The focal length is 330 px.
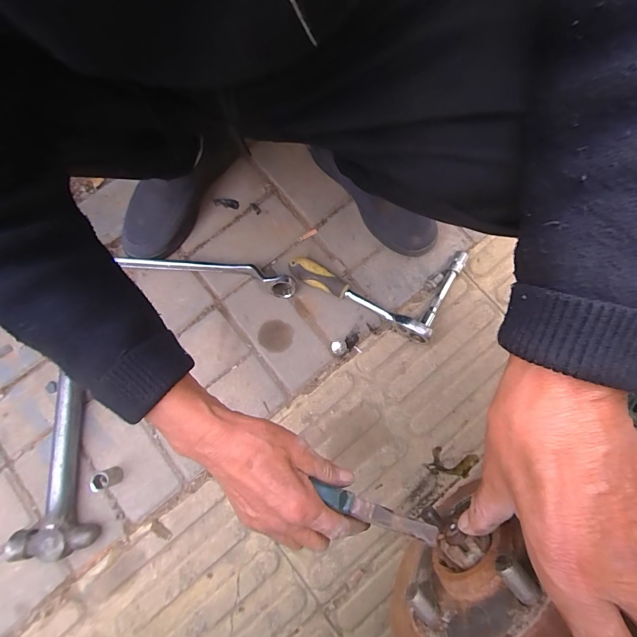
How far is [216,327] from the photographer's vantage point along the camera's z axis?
21.51 inches

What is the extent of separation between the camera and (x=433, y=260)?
1.842ft

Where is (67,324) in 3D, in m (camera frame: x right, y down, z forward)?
(-0.175, 0.004, 0.233)

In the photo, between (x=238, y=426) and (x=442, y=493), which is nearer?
(x=238, y=426)

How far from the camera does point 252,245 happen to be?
571 mm

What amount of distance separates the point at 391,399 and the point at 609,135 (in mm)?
431

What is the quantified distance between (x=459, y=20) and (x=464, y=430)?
0.49m

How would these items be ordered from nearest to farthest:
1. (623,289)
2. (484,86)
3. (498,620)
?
(623,289) → (498,620) → (484,86)

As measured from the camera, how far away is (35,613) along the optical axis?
1.558 feet

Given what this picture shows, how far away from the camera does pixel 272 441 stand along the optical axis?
269 millimetres

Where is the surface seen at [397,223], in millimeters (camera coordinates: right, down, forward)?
(125, -151, 530)

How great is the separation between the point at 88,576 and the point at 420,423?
532 mm

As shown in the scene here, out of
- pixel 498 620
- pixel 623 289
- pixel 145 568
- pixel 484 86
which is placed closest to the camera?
pixel 623 289

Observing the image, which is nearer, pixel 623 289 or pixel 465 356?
pixel 623 289

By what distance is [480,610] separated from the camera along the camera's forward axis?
20.1 centimetres

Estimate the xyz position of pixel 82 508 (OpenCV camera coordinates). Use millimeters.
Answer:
(-351, 282, 495)

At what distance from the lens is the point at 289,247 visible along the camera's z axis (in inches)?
22.67

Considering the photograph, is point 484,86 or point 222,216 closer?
point 484,86

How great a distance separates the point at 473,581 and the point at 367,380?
32.5 centimetres

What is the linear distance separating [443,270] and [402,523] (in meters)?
0.41

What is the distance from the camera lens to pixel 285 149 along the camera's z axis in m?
0.60

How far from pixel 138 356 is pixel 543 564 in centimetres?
26.5

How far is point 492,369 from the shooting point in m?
0.54
